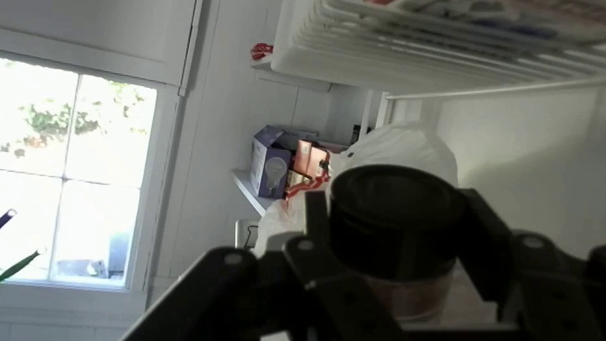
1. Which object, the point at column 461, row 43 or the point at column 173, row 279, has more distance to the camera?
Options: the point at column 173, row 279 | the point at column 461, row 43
the point at column 173, row 279
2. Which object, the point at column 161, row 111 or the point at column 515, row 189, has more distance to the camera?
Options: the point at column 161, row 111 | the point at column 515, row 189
the point at column 161, row 111
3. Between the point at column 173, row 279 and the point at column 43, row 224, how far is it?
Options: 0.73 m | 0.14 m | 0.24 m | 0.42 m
0.42 m
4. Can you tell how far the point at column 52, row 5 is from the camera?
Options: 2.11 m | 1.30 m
1.30 m
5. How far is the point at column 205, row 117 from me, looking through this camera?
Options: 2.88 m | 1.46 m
1.46 m
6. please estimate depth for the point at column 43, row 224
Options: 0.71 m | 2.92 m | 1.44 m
1.44 m
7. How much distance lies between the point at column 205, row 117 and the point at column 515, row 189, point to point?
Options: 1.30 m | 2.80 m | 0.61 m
1.30 m
